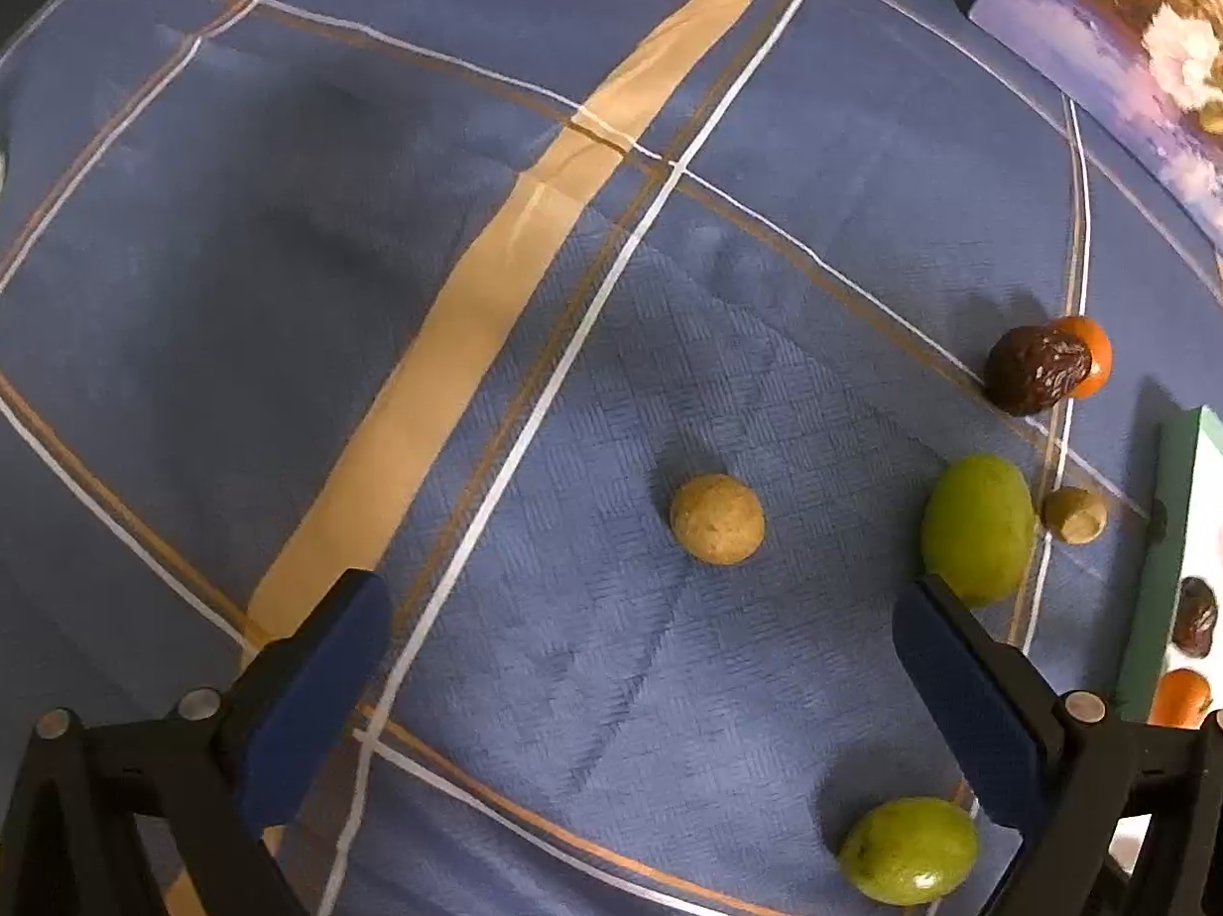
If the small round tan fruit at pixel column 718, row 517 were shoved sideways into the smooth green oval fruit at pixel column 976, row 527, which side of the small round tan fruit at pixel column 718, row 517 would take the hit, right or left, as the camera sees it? Right
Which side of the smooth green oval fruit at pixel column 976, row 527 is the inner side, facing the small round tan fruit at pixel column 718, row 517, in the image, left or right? Left
